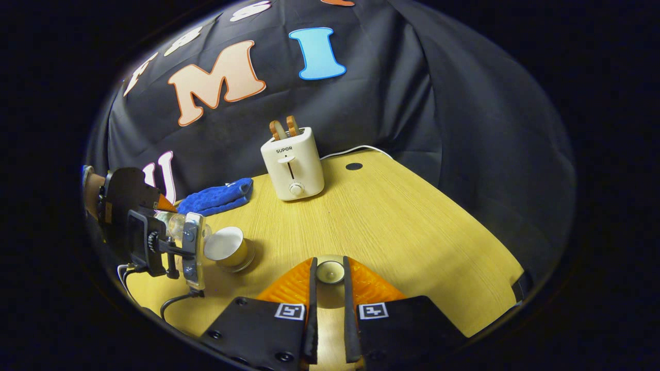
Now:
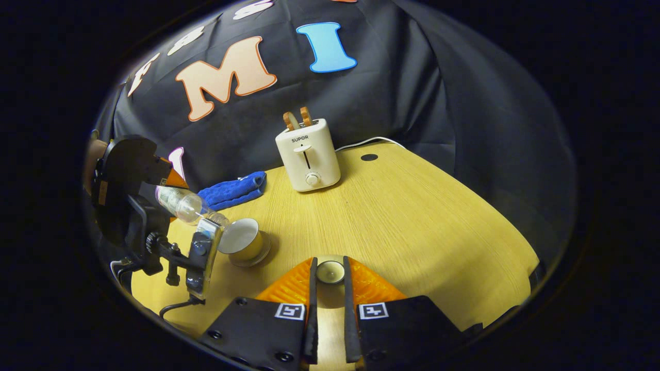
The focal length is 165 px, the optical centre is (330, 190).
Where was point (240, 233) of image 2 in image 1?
[225, 241]
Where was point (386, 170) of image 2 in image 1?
[369, 179]
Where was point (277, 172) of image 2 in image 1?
[264, 179]
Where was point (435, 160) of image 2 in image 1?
[421, 168]
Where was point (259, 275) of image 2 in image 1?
[243, 282]
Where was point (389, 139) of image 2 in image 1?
[374, 148]
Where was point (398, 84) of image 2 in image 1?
[387, 92]
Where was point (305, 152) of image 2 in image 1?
[289, 163]
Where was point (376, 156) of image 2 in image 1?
[361, 165]
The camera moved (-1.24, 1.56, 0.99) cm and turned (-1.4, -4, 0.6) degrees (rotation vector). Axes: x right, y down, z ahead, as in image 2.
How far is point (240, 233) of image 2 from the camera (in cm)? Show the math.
Match in image 1: (225, 241)
Lens distortion: too large to triangulate
Estimated depth ≈ 24.0 cm
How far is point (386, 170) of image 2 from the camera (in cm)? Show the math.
Match in image 1: (369, 179)
Lens distortion: small
With the camera's turn undone = (369, 179) rotated by (1.4, 4, -0.6) degrees = (381, 174)
Shift in x = 381 - 386 = -5 px, too small to triangulate
Estimated depth ≈ 41.8 cm
